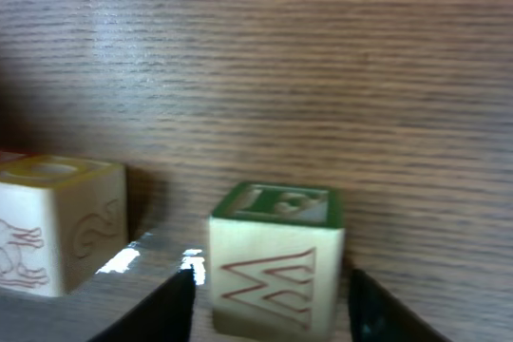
1. To set a sponge in the same half of the image as the animal drawing at pixel (7, 240), should the robot put it in the right or left half?
A) left B) right
A)
2. Which direction, right or left, would the cube at pixel (275, 221) need to go to end up on the other side of the animal drawing at pixel (7, 240) as seen by the camera?
A) right B) left
B)
